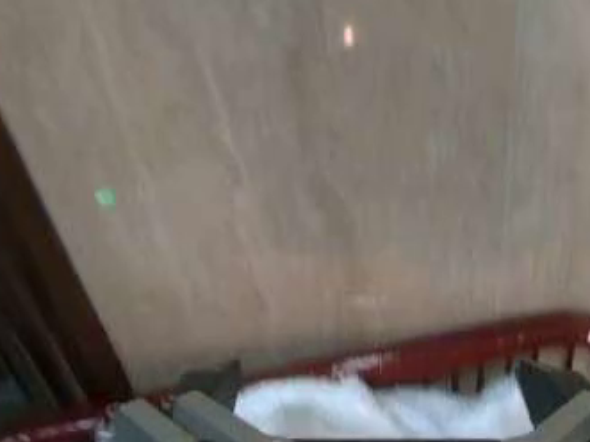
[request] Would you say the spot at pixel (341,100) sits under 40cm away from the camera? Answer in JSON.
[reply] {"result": true}
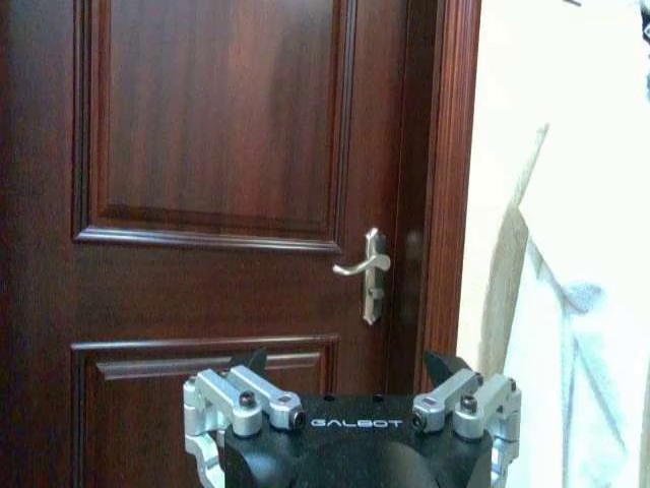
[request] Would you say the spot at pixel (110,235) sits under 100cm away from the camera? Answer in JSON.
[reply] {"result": true}
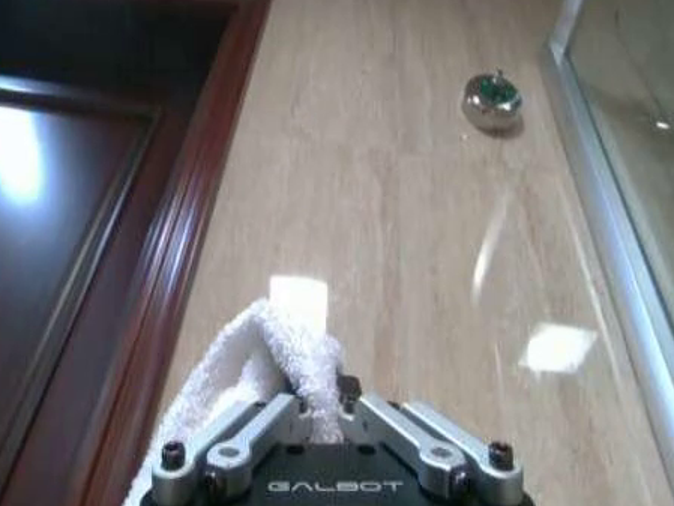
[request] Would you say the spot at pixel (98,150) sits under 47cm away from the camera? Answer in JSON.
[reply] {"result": false}
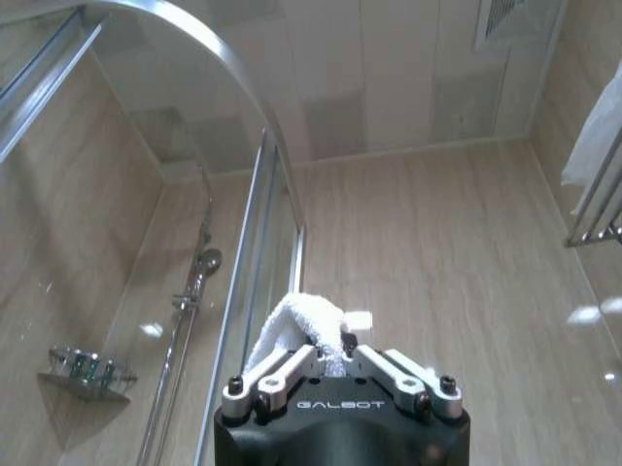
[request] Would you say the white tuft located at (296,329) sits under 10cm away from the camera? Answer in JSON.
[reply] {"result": false}
